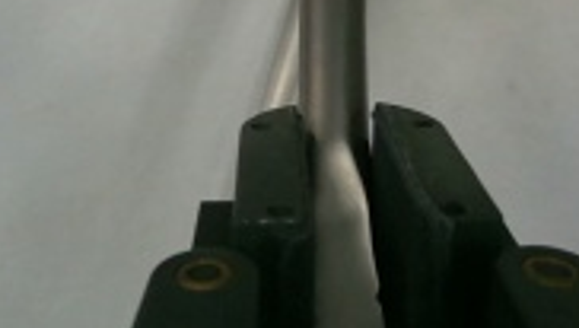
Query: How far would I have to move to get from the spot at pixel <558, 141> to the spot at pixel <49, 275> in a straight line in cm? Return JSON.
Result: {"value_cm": 12.8}
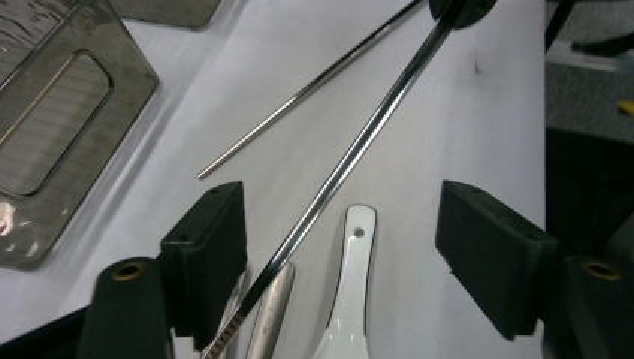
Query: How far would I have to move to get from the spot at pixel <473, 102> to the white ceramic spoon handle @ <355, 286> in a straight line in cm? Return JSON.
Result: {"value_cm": 14.9}
